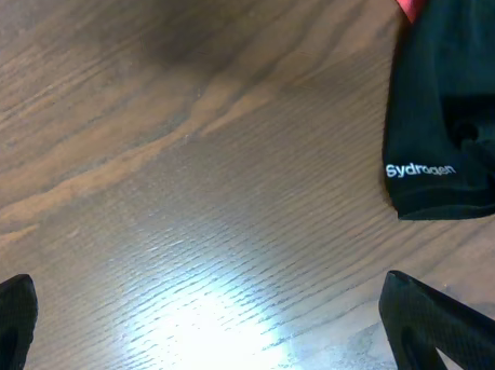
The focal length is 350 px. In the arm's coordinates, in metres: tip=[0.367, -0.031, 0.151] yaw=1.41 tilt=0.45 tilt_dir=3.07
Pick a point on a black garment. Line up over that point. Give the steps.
Black garment: pixel (471, 115)
Going straight down, the gripper lands at: (216, 225)
Error right in the picture ≈ 0.167 m
Error up in the picture ≈ 0.077 m
Picture right, in the arm's axes = (cos(yaw), sin(yaw)) = (cos(1.41), sin(1.41)) = (0.160, 0.987)
Picture up, in the arm's axes = (-sin(yaw), cos(yaw)) = (-0.987, 0.160)
Move = error right × picture right + error up × picture up = 0.167 × (0.160, 0.987) + 0.077 × (-0.987, 0.160) = (-0.049, 0.177) m
Target = tip + move = (0.367, -0.031) + (-0.049, 0.177) = (0.318, 0.146) m
Length of the move = √((-0.049)² + 0.177²) = 0.184 m
Lined up before moving (within 0.02 m)? 0.184 ≥ 0.02, so no
